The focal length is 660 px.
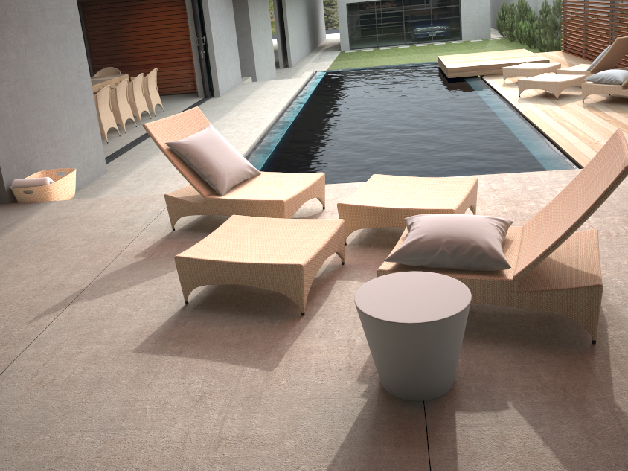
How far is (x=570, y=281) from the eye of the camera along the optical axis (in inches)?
119

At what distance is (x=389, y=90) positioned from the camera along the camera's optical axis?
41.6 feet

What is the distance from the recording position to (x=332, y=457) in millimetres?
2468

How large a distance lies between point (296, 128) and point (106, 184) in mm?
3250

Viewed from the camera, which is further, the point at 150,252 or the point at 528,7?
the point at 528,7

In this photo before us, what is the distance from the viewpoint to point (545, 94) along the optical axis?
34.8ft

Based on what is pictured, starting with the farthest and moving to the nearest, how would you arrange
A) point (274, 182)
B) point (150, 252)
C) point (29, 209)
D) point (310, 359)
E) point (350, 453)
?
point (29, 209)
point (274, 182)
point (150, 252)
point (310, 359)
point (350, 453)

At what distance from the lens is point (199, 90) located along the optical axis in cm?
1393

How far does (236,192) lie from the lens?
15.9 ft

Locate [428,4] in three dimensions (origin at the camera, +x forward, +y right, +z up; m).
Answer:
(28.95, 5.17, 10.42)

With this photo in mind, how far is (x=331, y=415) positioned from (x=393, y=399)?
0.88 feet

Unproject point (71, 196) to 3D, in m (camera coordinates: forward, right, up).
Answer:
(6.55, -2.42, 0.39)

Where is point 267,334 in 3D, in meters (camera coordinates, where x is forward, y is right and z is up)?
(3.36, -0.23, -0.49)

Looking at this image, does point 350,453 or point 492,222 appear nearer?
point 350,453

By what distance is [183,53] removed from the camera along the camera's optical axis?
713 inches

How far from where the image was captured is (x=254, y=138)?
944 cm

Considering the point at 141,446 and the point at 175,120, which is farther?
the point at 175,120

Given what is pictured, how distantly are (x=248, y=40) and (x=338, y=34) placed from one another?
2590cm

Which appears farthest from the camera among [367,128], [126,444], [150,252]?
[367,128]

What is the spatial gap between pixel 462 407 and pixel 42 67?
5904 millimetres

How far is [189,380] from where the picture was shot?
9.94ft

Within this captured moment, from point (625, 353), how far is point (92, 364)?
96.0 inches

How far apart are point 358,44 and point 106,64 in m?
14.5
